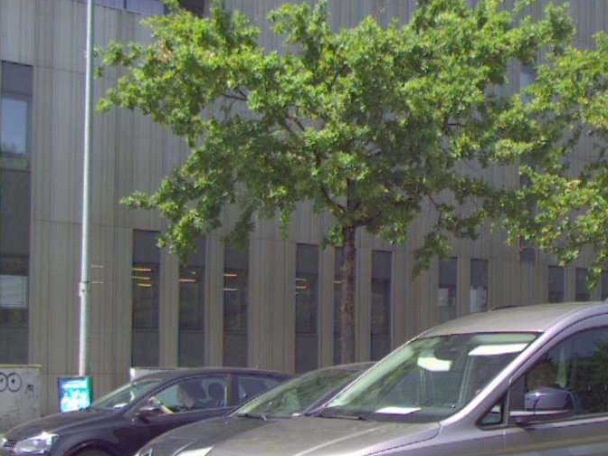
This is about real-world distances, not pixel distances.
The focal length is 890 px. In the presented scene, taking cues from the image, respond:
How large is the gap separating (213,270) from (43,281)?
465cm

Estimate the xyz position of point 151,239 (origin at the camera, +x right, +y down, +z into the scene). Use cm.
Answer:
(-355, 28, 2107)

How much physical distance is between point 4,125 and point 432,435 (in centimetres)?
2242

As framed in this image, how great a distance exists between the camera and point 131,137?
24.3 metres

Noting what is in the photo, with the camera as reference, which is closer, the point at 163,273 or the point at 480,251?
the point at 163,273

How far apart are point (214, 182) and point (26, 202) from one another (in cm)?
675

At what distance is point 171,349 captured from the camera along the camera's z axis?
24.1 m

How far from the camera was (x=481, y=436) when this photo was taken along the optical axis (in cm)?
457

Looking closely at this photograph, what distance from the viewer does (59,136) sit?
76.7 ft

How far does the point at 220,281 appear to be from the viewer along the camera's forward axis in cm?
2498

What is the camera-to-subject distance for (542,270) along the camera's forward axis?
101 feet

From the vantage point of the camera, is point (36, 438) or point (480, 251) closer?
point (36, 438)

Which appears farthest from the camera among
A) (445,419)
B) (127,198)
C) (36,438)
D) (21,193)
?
(21,193)

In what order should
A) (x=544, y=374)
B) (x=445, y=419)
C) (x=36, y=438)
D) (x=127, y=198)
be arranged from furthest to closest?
(x=127, y=198) → (x=36, y=438) → (x=544, y=374) → (x=445, y=419)

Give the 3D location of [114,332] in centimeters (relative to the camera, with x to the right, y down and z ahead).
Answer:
(-495, 266, 2342)

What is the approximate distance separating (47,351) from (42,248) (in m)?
2.48

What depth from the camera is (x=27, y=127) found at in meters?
23.0

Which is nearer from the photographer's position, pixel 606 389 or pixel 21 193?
pixel 606 389

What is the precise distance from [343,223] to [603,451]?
46.4ft

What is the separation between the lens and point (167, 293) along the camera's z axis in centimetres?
2426

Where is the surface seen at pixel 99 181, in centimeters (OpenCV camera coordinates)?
(-528, -112, 2373)

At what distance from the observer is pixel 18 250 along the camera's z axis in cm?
2271

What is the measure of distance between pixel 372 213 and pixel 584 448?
14.7 m
